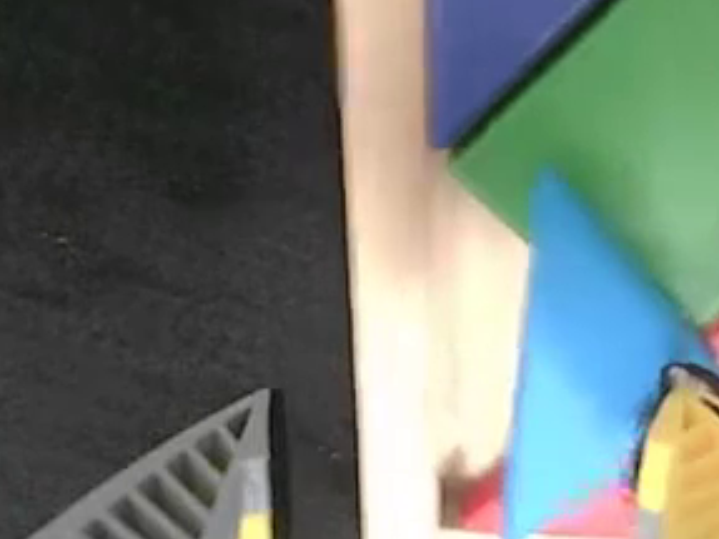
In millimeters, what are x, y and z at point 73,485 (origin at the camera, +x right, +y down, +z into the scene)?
(-40, 30, 159)

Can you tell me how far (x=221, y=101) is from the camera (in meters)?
0.131

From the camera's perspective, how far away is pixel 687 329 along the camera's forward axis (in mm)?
128

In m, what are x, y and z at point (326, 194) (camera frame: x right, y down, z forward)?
(-0.004, -0.009, 0.136)

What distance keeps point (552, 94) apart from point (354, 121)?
0.022m

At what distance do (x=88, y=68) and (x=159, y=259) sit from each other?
2.5 centimetres

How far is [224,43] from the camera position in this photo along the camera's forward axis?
128 millimetres

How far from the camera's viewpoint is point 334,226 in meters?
0.138

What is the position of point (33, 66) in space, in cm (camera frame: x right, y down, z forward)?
(-3.8, -2.3, 13.1)

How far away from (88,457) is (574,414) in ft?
0.238

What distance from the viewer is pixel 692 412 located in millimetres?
118

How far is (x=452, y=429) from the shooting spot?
5.70 inches

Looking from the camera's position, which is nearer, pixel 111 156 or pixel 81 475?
pixel 111 156

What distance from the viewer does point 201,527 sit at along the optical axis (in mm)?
107

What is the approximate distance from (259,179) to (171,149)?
0.011 meters

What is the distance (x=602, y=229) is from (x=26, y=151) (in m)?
0.068

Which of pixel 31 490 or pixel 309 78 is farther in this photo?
pixel 31 490

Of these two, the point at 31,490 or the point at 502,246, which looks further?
the point at 31,490

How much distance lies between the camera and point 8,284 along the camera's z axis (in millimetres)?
145

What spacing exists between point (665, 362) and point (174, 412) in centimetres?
6.6

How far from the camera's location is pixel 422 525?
150 mm
